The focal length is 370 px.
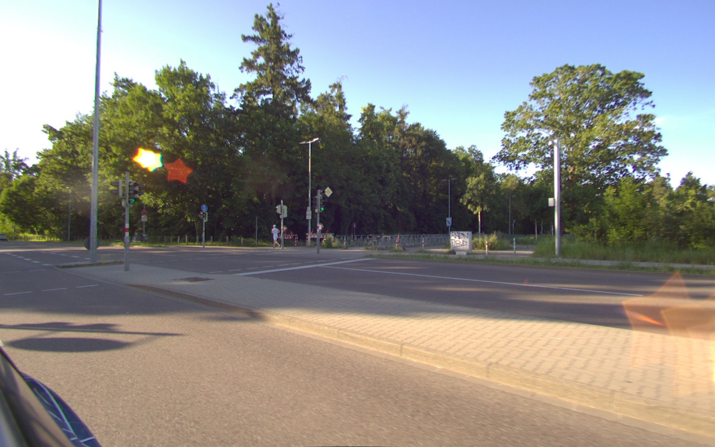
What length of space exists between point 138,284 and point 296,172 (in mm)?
28265

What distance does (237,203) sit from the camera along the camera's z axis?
127 feet

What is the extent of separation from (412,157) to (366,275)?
54600mm

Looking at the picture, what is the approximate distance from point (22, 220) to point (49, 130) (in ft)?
80.4

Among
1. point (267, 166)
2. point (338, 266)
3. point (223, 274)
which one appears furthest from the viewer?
point (267, 166)

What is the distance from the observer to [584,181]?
58.3 m

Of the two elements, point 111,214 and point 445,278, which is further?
point 111,214

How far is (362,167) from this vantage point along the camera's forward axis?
47.3 metres

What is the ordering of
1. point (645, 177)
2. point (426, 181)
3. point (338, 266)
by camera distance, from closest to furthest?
point (338, 266) → point (645, 177) → point (426, 181)

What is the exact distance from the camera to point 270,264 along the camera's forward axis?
16081 mm

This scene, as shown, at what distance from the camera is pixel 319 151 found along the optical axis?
45673mm

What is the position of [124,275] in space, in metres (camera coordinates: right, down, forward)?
(-7.51, 1.72, 12.25)

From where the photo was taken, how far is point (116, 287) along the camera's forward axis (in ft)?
32.9

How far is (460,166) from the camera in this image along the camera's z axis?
70.0m

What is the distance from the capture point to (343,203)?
41398 mm

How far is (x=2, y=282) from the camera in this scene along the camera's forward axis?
37.0 feet

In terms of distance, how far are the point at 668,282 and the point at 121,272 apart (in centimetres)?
1671

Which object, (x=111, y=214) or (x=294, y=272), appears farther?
(x=111, y=214)

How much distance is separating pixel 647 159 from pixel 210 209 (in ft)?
172

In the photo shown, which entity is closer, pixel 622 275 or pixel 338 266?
pixel 622 275

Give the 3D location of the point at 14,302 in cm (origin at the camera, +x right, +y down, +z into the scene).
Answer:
(-717, 166, 789)

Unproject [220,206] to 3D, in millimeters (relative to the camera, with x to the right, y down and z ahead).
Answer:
(-13409, -1609, 37899)

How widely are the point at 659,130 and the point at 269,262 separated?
53143 mm
